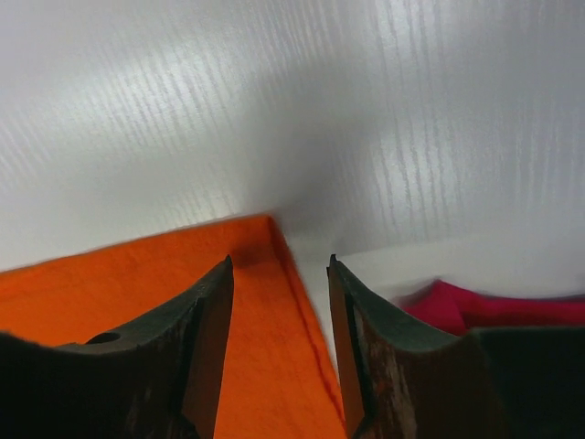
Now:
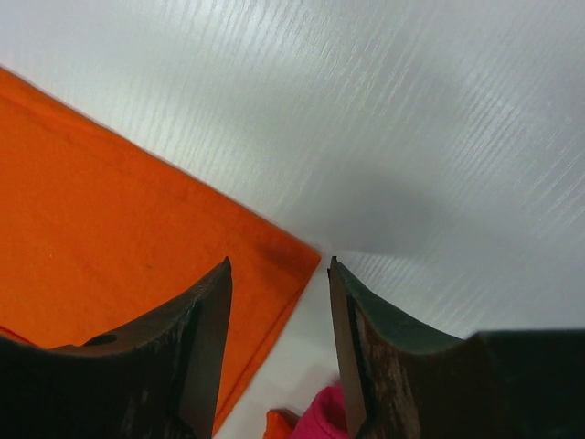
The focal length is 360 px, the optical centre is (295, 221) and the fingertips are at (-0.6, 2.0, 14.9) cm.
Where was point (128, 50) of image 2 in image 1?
out of view
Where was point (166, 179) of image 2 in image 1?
[109, 260]
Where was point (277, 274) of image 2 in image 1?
[257, 267]
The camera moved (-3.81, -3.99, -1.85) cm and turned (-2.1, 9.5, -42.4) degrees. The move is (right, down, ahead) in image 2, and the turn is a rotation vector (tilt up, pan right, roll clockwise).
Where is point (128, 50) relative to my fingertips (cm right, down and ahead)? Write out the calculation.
Same point in image 1: out of view, so can't triangulate
Estimated depth ≈ 14.9 cm
Right of the camera ≈ -7.0 cm
Down from the camera ≈ -7.2 cm
Offset = (right, down, depth) - fingertips = (-7.0, -7.2, 14.9) - (-0.6, 2.0, 14.9) = (-6.4, -9.2, 0.0) cm
Would the fingertips close on that exact spot? no
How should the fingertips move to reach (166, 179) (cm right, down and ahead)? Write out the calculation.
Same point in image 1: (109, 260)
Lens distortion: small
Corrected for the turn = (109, 260) rotated by (2.1, -9.5, 42.4) degrees = (61, 78)
Disparity in x = 61 - 166 = -105 px
Pixels from centre = 61 - 295 = -234 px
Depth = (focal length · move right - pixels from centre · move ahead) / disparity = (360 · (-3.81) - (-234) · (-1.85)) / (-105) = (-1371.6 - 432.9) / (-105) = -1804.5 / (-105) = 17.2 cm
Right of the camera = (x - centre x) · depth / focal length = (166 - 295) · 17.2 / 360 = -6.2 cm
Down from the camera = (y - centre y) · depth / focal length = (179 - 221) · 17.2 / 360 = -2.0 cm
Offset = (right, down, depth) - fingertips = (-6.2, -2.0, 17.2) - (-0.6, 2.0, 14.9) = (-5.6, -4.0, 2.3) cm
Would the fingertips close on that exact spot? no
